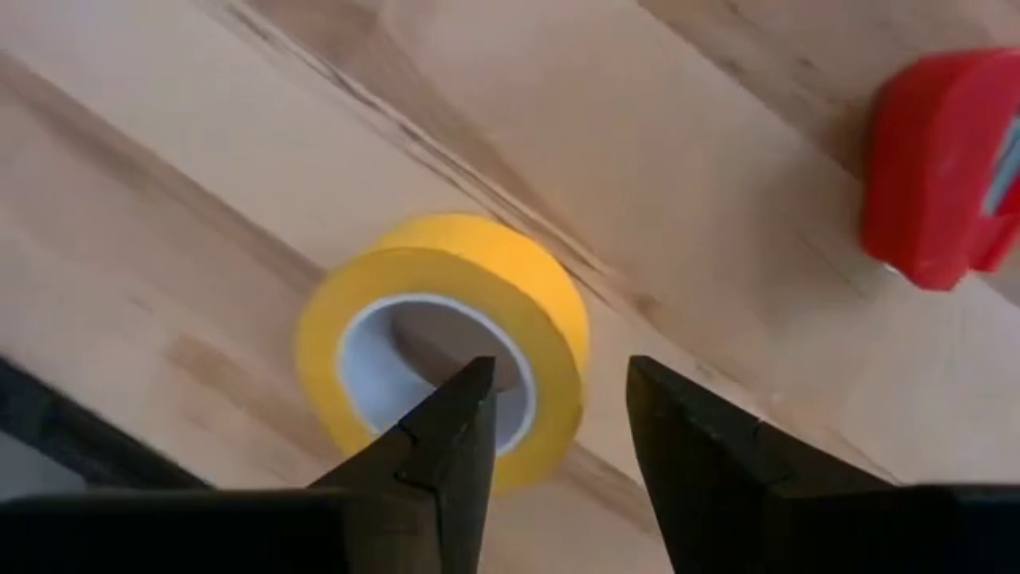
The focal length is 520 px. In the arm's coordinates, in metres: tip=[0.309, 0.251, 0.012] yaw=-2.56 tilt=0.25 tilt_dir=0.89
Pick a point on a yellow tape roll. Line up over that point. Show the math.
Yellow tape roll: pixel (451, 262)
Going straight down, the gripper lands at: (568, 378)
Offset right in the image ≈ -0.024 m
Offset up in the image ≈ 0.025 m
Image right, in the arm's axes = (cos(yaw), sin(yaw)) = (cos(-2.56), sin(-2.56)) = (-0.836, -0.549)
Image up, in the arm's axes = (-sin(yaw), cos(yaw)) = (0.549, -0.836)
Move = offset right × image right + offset up × image up = -0.024 × (-0.836, -0.549) + 0.025 × (0.549, -0.836) = (0.034, -0.008) m
New position = tip + move = (0.309, 0.251) + (0.034, -0.008) = (0.343, 0.243) m
Distance to move = √(0.034² + (-0.008)²) = 0.035 m
Lined up before the move (within 0.02 m)? 0.035 ≥ 0.02, so no
